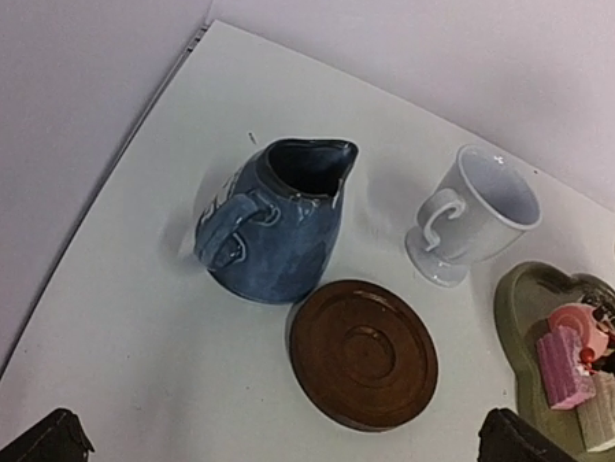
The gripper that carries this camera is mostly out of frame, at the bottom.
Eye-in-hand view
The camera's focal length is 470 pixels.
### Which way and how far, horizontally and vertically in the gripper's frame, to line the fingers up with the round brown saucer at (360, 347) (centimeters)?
Move 5.1 cm right and 13.0 cm down.

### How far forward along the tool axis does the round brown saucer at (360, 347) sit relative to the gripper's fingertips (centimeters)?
Close to 16.9 cm.

